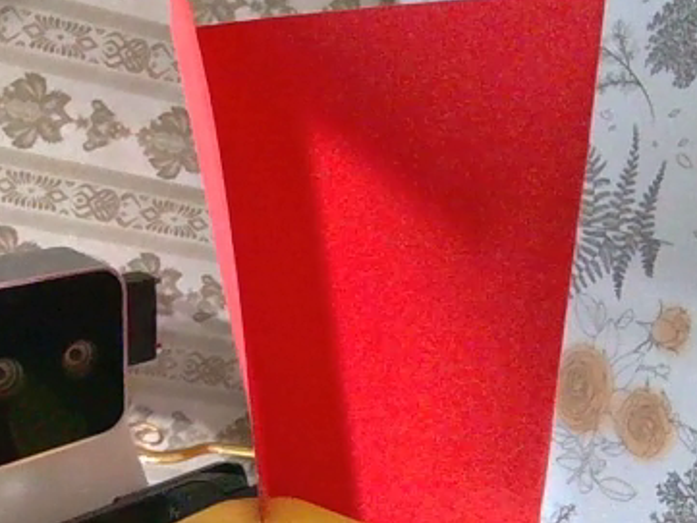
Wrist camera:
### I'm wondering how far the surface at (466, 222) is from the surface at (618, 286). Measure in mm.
248

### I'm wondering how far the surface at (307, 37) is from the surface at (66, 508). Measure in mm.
131

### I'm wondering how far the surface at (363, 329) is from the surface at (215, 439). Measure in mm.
673

